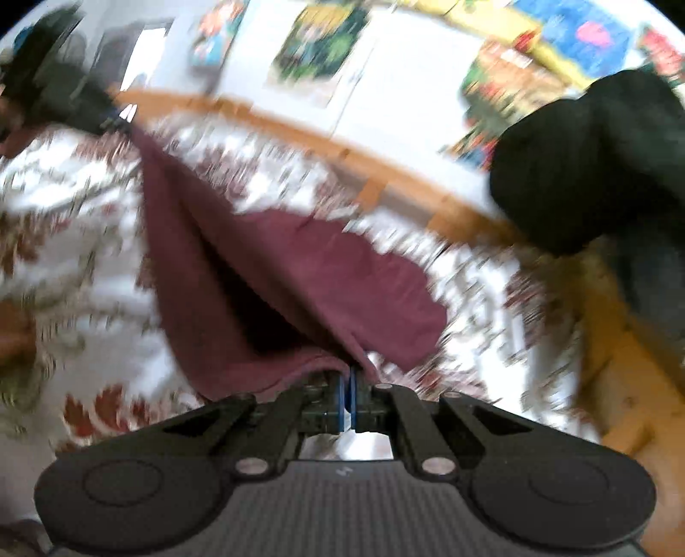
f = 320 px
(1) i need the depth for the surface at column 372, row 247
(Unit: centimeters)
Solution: Roughly 56.8 centimeters.
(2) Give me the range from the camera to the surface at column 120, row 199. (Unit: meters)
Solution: Roughly 0.438 meters.
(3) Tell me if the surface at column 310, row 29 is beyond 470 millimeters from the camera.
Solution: Yes.
